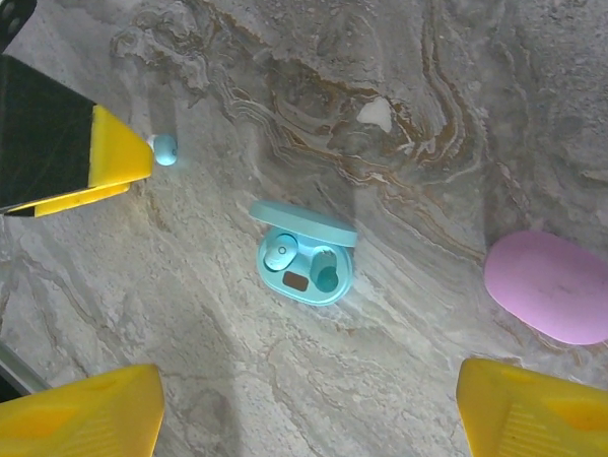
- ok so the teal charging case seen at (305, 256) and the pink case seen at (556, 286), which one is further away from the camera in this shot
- The teal charging case.
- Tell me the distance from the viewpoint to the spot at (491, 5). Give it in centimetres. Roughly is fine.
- 21 cm.
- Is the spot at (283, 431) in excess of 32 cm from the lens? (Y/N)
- N.
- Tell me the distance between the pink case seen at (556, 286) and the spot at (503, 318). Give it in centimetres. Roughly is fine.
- 4 cm.
